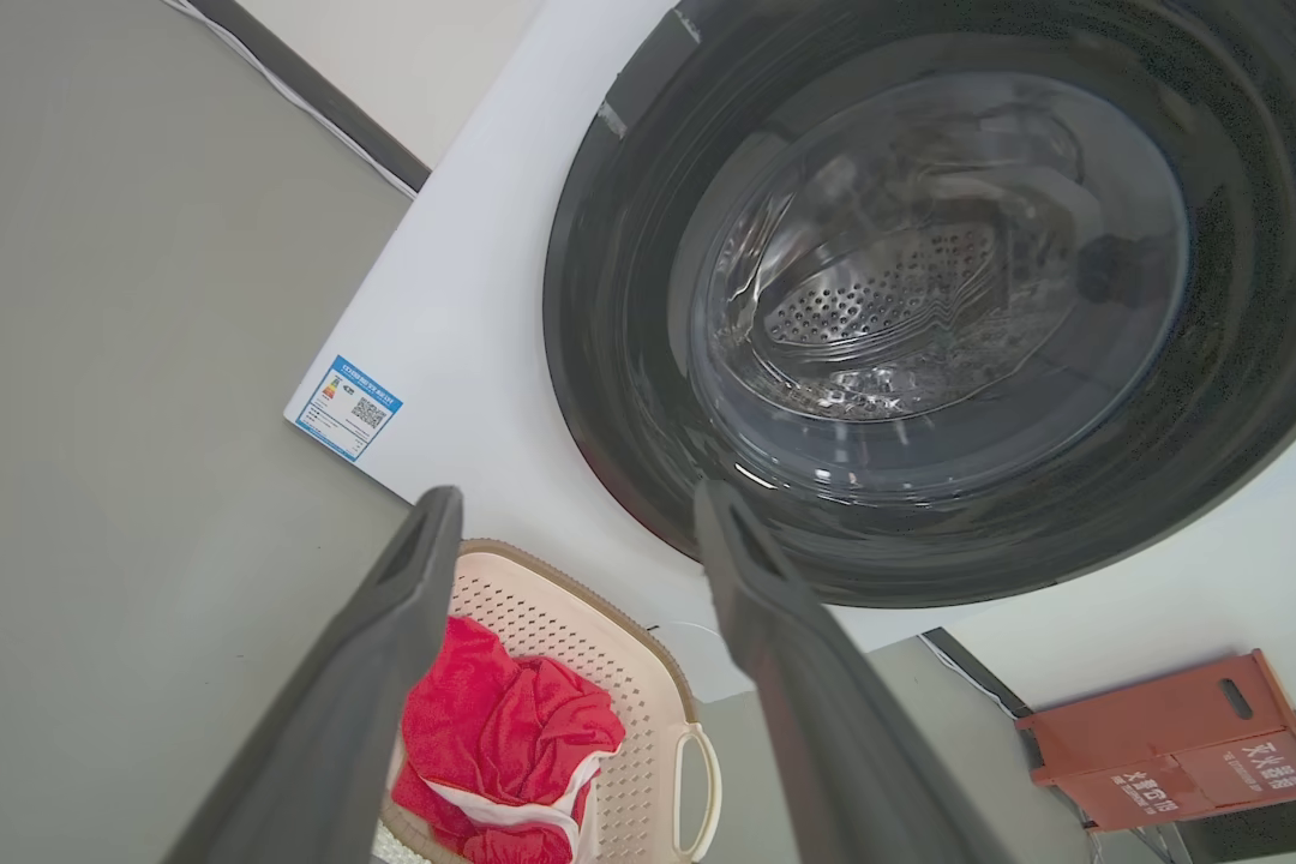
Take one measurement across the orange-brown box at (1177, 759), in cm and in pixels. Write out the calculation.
Actual size ≈ 23.5 cm
Opposite edges: (1154, 678), (1195, 819)
Size in pixels = √((1195 − 1154)² + (819 − 678)²) = 147 px
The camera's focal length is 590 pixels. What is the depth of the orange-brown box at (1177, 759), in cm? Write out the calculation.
Depth = focal length × actual size / size in pixels = 590 × 23.5 / 147 = 94.3 cm
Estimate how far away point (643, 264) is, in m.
0.407
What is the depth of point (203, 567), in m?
0.498
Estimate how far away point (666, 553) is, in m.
0.597
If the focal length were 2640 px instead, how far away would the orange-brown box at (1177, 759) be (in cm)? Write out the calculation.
Depth = focal length × actual size / size in pixels = 2640 × 23.5 / 147 = 422.0 cm
